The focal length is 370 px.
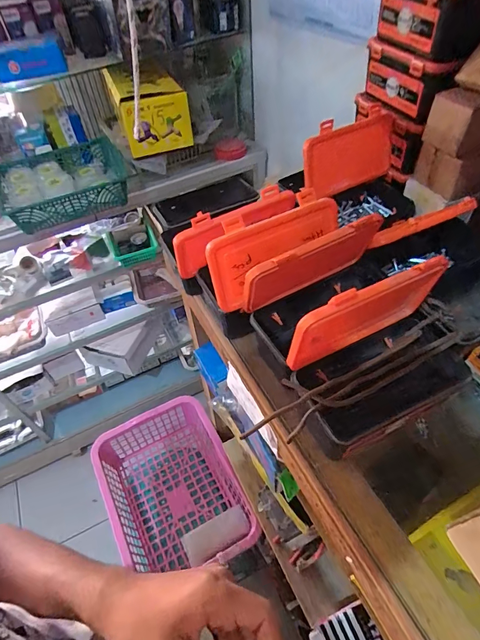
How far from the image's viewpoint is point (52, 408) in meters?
1.554

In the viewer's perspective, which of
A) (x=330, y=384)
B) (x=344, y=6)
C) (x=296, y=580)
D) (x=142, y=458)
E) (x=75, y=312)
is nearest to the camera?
(x=330, y=384)

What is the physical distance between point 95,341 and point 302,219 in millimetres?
1071

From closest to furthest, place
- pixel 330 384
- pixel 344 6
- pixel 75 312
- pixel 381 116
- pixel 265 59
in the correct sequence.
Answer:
pixel 330 384 → pixel 381 116 → pixel 344 6 → pixel 265 59 → pixel 75 312

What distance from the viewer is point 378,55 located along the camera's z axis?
1.617ft

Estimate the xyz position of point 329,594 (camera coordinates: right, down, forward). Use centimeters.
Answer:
(16.9, 52.3, 70.3)

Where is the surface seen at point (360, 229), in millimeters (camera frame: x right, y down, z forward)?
(105, -79, 329)

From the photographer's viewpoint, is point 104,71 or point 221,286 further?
point 104,71

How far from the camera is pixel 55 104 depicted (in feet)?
3.178

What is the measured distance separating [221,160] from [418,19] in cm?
66.5

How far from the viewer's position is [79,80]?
0.920 m

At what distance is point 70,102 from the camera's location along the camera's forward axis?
100.0cm

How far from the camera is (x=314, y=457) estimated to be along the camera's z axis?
13.63 inches

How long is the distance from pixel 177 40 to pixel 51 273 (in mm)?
684

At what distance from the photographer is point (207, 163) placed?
1028mm

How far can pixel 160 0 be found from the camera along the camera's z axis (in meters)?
0.721

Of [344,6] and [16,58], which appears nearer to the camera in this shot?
[344,6]

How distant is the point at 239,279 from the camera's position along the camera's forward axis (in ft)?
1.195

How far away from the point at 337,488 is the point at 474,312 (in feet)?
0.986

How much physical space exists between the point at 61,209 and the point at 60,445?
106.1 centimetres

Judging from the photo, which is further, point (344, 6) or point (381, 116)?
point (344, 6)

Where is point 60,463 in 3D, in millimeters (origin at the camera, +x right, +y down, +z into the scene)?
(-752, 602, 1492)

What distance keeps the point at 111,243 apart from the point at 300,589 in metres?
1.035
